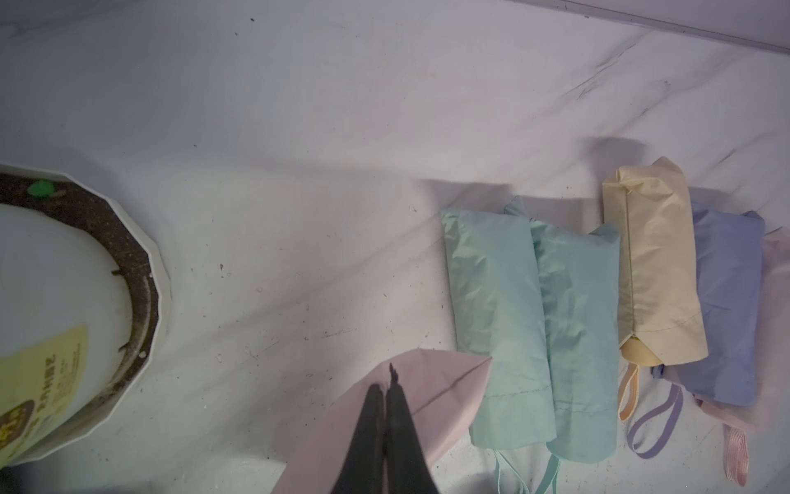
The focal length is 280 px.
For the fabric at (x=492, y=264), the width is 65 millimetres.
